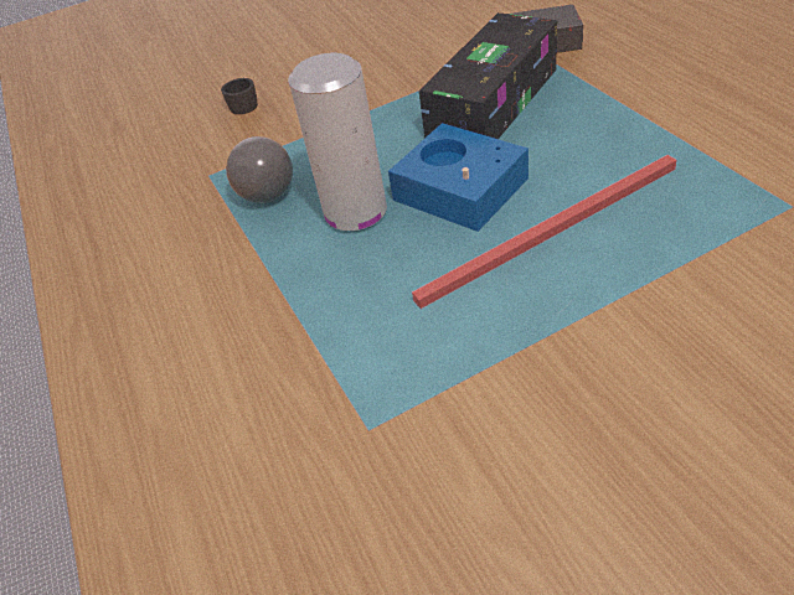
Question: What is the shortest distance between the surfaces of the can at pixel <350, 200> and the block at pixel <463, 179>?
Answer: 0.7 cm

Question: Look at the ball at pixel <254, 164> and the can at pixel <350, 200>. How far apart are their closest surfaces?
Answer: 3.5 cm

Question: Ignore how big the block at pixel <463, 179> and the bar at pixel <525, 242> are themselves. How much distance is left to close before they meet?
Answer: 3.2 cm

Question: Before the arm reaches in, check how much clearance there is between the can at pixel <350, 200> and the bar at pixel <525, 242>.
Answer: 9.0 cm

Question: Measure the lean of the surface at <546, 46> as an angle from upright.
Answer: 0 degrees

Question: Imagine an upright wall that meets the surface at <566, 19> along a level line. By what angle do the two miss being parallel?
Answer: 90 degrees

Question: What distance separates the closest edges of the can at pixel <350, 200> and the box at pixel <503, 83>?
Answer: 8.9 cm

